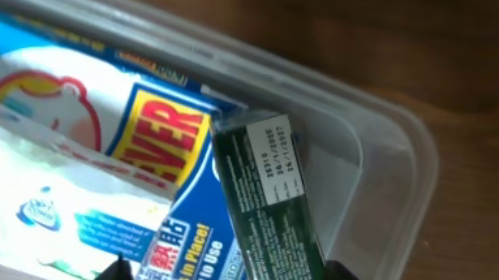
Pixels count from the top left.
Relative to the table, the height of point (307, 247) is 8 cm.
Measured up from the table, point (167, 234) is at 3 cm.
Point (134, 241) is 6 cm above the table.
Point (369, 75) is 0 cm above the table.
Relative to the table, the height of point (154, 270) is 3 cm.
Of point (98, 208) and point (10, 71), point (98, 208) is higher.
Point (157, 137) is 3 cm above the table.
